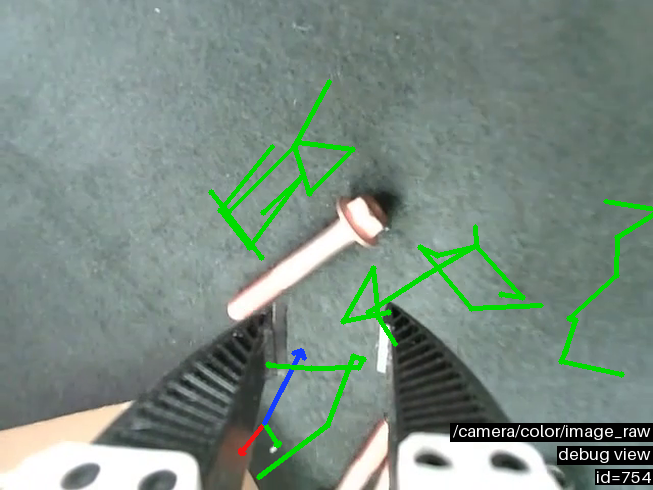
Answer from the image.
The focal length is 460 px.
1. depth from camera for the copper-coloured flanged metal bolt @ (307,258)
161 millimeters.
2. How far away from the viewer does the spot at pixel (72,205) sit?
176 millimeters.
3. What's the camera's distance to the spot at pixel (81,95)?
159 millimeters.
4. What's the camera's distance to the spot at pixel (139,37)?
148 millimeters.
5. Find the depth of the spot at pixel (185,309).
186 millimeters.
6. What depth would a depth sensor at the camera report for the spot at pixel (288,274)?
165 millimeters.
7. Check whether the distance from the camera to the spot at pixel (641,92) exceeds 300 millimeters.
No.
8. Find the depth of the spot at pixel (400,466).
74 millimeters.
